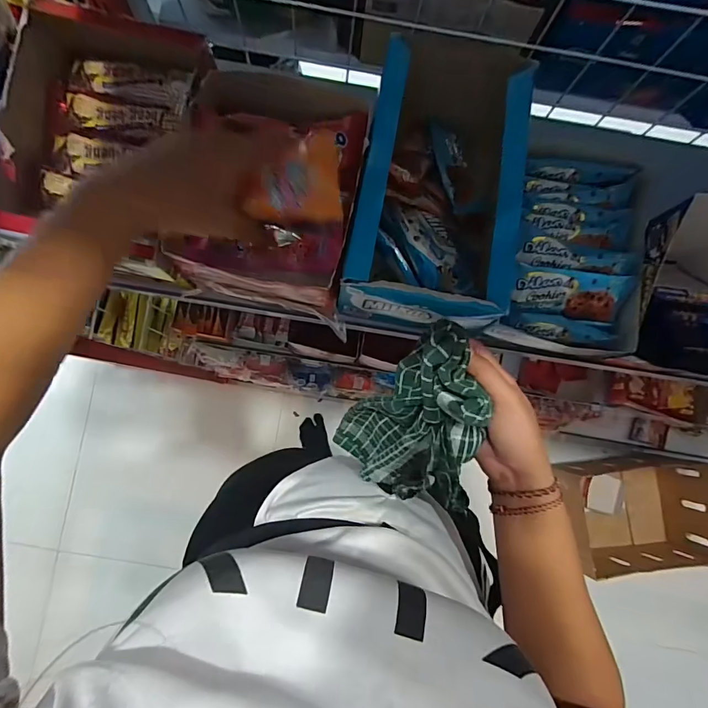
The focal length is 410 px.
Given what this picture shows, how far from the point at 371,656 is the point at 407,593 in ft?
0.13

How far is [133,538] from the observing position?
1319 millimetres

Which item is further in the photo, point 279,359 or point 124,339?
point 279,359

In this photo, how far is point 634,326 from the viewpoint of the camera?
0.41 m

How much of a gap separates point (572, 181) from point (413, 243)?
0.597 feet

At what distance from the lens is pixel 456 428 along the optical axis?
0.33 m

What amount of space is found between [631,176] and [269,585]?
0.49 metres

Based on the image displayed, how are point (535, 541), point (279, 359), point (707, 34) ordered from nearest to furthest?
point (535, 541) < point (707, 34) < point (279, 359)

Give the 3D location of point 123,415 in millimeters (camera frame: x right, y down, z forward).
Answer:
(-750, 203, 1286)

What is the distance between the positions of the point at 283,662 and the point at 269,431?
3.714ft

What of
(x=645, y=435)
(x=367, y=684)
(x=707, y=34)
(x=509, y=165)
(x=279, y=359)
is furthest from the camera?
(x=645, y=435)

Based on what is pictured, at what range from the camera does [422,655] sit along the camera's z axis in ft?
0.67

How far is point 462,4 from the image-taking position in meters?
0.41

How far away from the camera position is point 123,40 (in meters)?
0.39

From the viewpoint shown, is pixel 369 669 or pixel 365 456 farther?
pixel 365 456

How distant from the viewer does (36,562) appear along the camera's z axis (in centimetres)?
114.7

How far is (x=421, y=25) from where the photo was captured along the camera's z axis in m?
0.43

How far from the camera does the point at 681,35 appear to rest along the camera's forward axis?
413 mm

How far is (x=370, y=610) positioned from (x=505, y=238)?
30.7cm

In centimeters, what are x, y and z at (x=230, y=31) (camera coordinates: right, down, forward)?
(-14.0, -36.0, 47.5)

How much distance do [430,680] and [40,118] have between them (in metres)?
0.54

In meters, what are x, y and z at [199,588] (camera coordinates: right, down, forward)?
(-0.082, 0.125, 0.206)

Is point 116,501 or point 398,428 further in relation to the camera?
point 116,501
